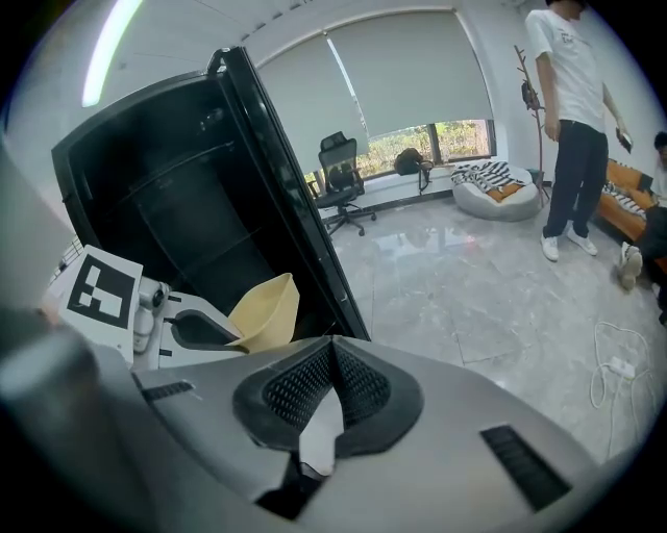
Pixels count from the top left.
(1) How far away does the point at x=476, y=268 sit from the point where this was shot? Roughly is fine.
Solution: ~79 centimetres
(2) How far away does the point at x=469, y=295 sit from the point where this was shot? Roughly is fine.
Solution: ~68 centimetres
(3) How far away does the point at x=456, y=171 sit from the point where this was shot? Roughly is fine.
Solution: ~125 centimetres
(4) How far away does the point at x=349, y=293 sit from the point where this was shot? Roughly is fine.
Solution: ~43 centimetres
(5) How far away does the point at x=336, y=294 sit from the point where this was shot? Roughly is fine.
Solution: ~42 centimetres
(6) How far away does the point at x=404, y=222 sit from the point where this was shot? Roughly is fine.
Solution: ~154 centimetres
